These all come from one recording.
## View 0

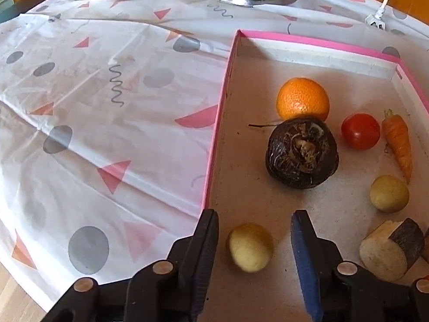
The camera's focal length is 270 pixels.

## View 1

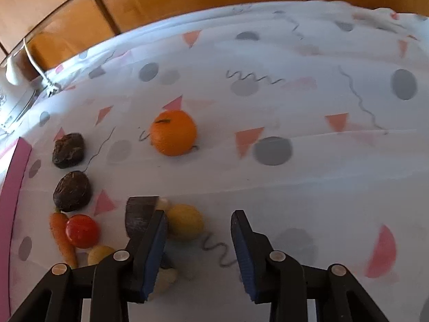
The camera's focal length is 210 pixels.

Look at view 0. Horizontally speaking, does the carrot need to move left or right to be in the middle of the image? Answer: left
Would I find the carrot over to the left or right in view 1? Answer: left
